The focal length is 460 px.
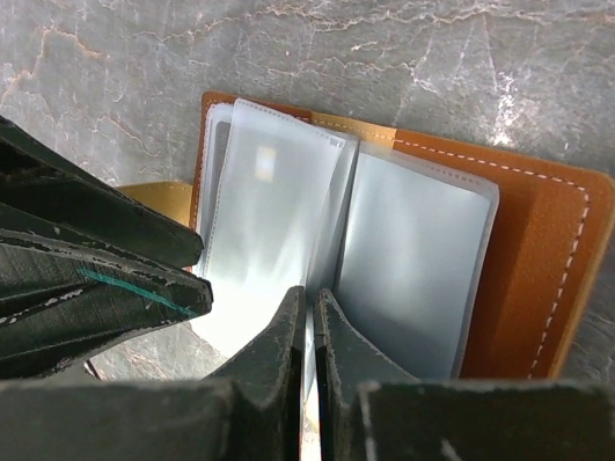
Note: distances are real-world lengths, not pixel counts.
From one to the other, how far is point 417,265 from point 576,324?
1.55 inches

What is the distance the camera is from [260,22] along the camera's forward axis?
16.9 cm

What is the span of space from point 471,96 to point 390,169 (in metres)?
0.03

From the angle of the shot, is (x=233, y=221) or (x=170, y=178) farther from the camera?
(x=170, y=178)

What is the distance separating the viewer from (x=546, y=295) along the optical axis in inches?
4.19

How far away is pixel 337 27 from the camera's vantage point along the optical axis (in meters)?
0.15

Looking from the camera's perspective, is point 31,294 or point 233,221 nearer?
point 31,294

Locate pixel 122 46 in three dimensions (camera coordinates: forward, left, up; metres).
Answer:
(0.235, 0.095, 0.094)

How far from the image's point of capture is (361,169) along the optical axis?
132mm

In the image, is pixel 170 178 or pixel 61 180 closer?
pixel 61 180

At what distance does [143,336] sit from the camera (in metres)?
0.25

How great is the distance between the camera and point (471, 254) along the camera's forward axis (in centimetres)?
10.6

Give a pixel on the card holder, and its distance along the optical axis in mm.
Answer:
[537,255], 107 mm

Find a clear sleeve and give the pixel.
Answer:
(277,221)

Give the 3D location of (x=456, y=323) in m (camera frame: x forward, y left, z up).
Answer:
(0.110, -0.037, -0.023)

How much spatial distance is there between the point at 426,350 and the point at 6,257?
0.11 m

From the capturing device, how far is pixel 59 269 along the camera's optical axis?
0.421ft

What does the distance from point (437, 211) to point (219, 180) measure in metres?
0.09

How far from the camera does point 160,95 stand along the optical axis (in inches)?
8.47
